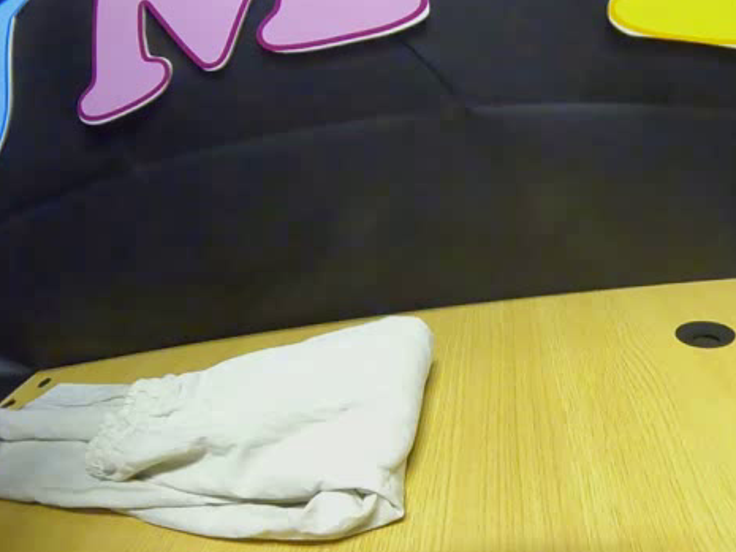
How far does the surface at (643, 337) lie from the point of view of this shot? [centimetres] Its depth is about 39.2 cm.
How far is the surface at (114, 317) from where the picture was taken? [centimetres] Depth: 63.8 cm.
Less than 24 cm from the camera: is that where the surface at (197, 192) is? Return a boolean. False
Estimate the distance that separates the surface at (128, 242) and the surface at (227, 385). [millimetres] My estimate is 288 mm.
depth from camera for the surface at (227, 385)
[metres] I'd say 0.389 m.
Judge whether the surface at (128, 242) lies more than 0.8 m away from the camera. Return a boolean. False
